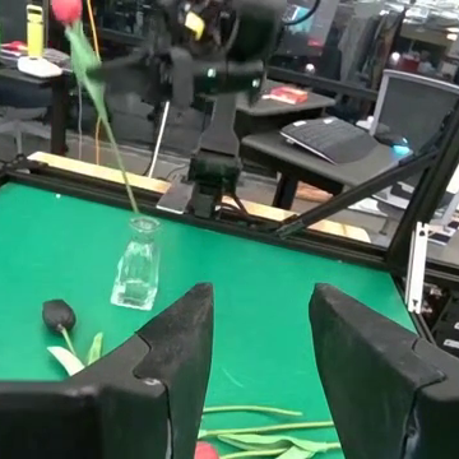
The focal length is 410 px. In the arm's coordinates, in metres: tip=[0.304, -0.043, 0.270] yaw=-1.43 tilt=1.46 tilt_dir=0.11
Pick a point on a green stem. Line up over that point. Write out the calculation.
Green stem: at (270, 409)
Going straight down, the gripper lands: below the image
Error right in the image: about 0.105 m
Error up in the image: about 0.205 m
Image right, in the arm's axes = (cos(yaw), sin(yaw)) = (cos(-1.43), sin(-1.43)) = (0.140, -0.990)
Image up, in the arm's axes = (-sin(yaw), cos(yaw)) = (0.990, 0.140)
Move = error right * image right + error up * image up = 0.105 * (0.140, -0.990) + 0.205 * (0.990, 0.140) = (0.218, -0.075) m
Target = tip + move = (0.304, -0.043) + (0.218, -0.075) = (0.522, -0.118) m
Distance to move = sqrt(0.218^2 + (-0.075)^2) = 0.231 m
Lined up to begin with (within 0.02 m)? 0.231 >= 0.02, so no
